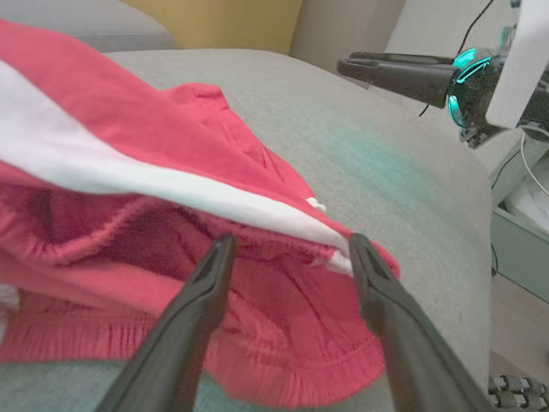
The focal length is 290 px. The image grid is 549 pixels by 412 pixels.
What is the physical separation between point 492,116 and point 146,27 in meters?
0.642

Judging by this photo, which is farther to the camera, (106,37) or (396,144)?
(106,37)

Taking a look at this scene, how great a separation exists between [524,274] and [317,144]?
3.319 ft

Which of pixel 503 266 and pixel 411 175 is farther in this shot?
pixel 503 266

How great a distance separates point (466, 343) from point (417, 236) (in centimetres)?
8.2

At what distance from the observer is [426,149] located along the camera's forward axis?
1.219 ft

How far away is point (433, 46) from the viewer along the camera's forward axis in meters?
0.881

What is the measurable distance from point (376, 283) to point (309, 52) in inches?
35.06

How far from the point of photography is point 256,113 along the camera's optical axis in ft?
0.935

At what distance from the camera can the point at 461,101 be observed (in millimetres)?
182

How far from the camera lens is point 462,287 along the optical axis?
202 millimetres

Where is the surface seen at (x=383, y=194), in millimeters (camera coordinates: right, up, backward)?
(95, 10, -248)

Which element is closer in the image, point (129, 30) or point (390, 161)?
point (390, 161)

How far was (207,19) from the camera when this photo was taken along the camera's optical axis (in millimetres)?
634

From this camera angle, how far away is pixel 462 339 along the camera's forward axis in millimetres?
169

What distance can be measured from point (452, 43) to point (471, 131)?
88.8 centimetres

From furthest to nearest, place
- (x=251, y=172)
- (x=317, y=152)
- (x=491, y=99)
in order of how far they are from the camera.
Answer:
(x=317, y=152)
(x=491, y=99)
(x=251, y=172)

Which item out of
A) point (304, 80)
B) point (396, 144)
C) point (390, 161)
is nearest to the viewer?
point (390, 161)

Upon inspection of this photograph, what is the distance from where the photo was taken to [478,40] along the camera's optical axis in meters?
0.814

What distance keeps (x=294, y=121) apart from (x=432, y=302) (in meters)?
0.207

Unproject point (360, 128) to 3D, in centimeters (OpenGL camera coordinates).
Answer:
(10.2, 9.2, -34.6)

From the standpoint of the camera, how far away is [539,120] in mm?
176

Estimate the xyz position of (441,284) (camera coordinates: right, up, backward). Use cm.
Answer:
(11.7, -5.5, -19.4)
